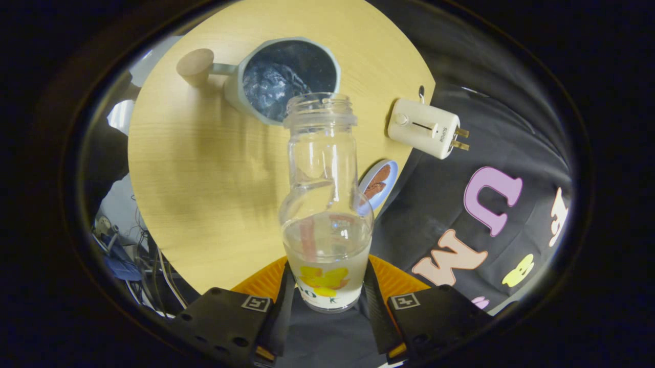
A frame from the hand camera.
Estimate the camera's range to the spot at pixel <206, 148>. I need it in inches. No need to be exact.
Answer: 7 in
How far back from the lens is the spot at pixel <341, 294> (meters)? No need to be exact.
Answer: 0.11 m
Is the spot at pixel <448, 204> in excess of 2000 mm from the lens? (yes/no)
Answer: no
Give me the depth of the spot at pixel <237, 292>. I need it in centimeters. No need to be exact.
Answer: 7 cm
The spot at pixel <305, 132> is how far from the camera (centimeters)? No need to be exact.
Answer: 8 cm
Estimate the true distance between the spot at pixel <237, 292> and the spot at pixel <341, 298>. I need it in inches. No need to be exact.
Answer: 3 in
